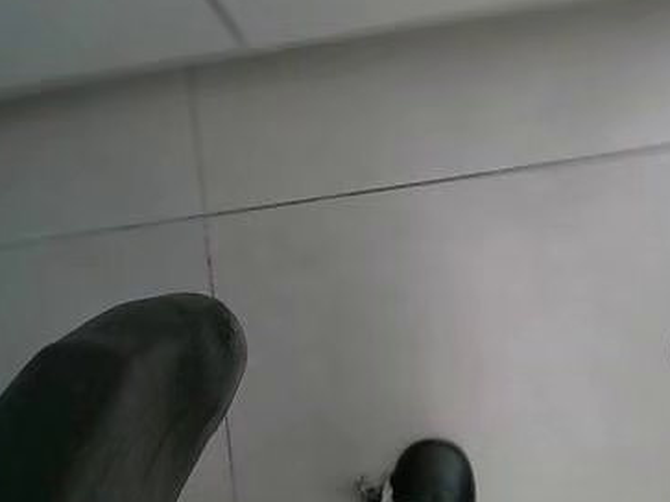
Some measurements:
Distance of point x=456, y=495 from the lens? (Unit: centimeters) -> 58.1 cm
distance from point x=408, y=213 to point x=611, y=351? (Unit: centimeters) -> 20.8 cm
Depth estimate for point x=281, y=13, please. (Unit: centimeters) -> 50.6 cm
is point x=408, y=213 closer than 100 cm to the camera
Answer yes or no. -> Yes
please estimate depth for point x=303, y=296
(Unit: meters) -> 0.658 m
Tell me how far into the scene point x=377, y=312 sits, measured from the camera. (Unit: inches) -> 25.4 in
